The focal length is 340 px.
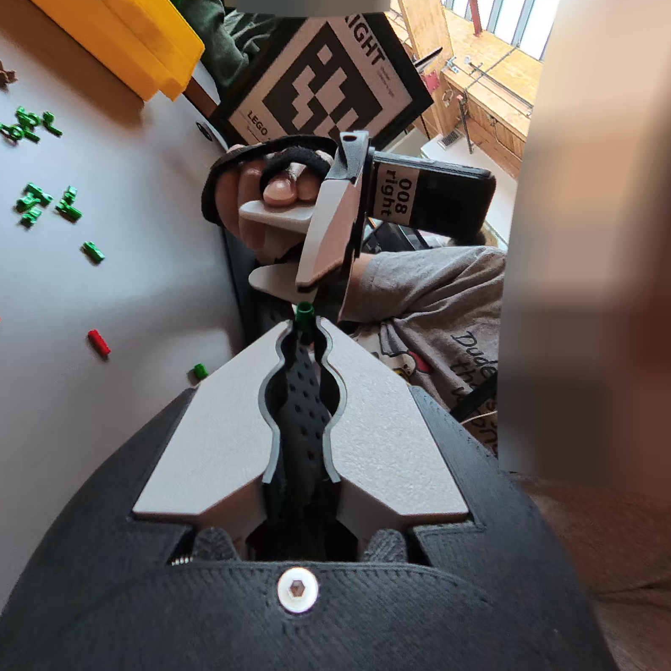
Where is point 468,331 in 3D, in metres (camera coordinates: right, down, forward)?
(0.144, -0.003, 0.392)

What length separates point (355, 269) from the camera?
18.44 inches

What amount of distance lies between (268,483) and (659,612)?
1.223 feet

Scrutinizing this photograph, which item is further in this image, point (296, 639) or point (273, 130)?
point (273, 130)

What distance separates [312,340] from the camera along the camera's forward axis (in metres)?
0.143

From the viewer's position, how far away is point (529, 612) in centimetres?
5.1

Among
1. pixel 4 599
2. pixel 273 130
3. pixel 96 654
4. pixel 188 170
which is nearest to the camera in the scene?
pixel 96 654

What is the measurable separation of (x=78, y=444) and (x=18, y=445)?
0.023 m

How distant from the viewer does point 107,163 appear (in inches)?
11.36

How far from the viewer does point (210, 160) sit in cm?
52.8

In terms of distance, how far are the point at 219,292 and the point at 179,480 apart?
0.942 ft

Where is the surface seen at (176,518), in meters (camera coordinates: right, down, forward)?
(-0.030, 0.034, 0.060)

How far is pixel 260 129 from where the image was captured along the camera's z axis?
2.086ft

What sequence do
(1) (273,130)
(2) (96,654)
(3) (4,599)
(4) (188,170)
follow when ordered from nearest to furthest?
(2) (96,654)
(3) (4,599)
(4) (188,170)
(1) (273,130)

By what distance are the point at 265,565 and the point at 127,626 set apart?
0.77 inches

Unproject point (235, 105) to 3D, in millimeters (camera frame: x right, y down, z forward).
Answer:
(-183, -409, 616)

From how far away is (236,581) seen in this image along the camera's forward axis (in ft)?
0.158

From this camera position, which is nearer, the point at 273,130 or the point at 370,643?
the point at 370,643

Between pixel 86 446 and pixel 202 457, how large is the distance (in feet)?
0.390

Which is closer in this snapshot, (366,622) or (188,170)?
(366,622)

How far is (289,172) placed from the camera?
7.17 inches

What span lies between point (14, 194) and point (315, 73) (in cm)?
55.9

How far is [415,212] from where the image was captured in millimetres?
259
